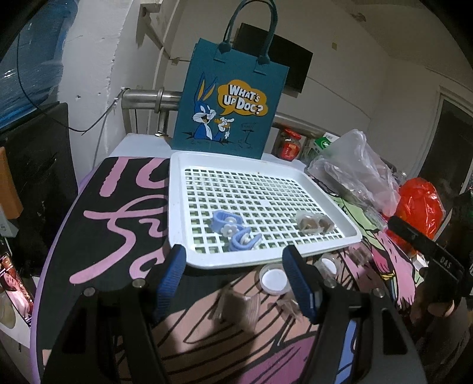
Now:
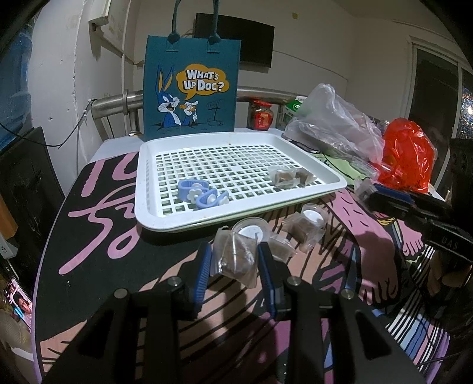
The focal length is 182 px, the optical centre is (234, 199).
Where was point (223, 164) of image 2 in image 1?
[252, 195]
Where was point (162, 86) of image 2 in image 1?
[202, 94]
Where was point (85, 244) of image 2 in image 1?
[103, 255]
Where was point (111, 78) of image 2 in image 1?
[147, 69]
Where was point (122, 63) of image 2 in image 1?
[160, 56]
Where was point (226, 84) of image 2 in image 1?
[265, 109]
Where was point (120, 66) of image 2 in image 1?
[157, 59]
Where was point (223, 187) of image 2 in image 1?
[253, 222]
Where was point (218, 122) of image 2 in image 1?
[248, 144]
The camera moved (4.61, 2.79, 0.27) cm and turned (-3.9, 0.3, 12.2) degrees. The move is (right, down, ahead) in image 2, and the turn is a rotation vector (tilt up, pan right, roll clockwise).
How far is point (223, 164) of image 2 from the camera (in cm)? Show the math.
Match in image 1: (252, 195)
Lens distortion: small
Corrected for the turn = (252, 195) rotated by (3.9, -0.3, -12.2) degrees = (249, 179)
Parallax in x = 249 - 223 = 26 px
Pixels from centre = 249 - 234 = 15 px
Depth = (focal length * move right - pixels from centre * move ahead) / parallax = (182 * 4.61 - 15 * 0.27) / 26 = (839.02 - 4.05) / 26 = 834.97 / 26 = 32.1 cm
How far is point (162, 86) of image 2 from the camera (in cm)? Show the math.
Match in image 1: (202, 94)
Lens distortion: too large to triangulate
Estimated depth ~ 37.1 cm
